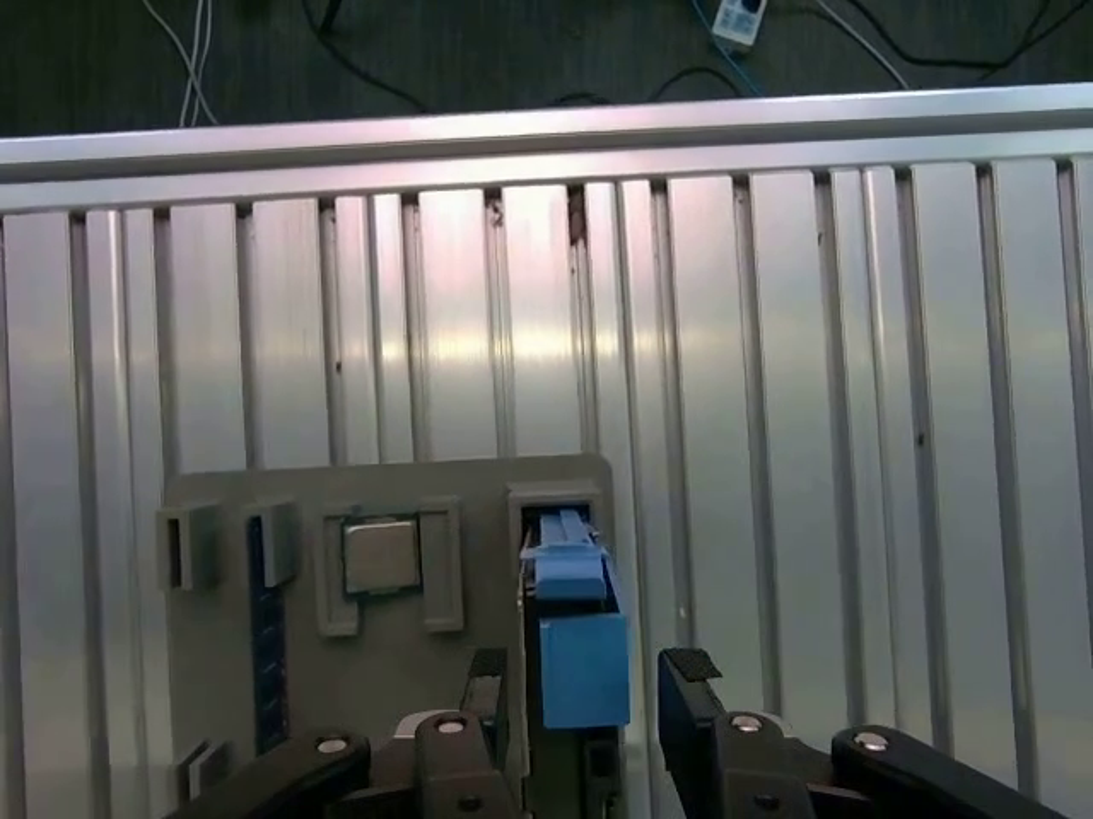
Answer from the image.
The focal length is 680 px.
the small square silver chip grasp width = 3.2 cm
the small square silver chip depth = 30.2 cm
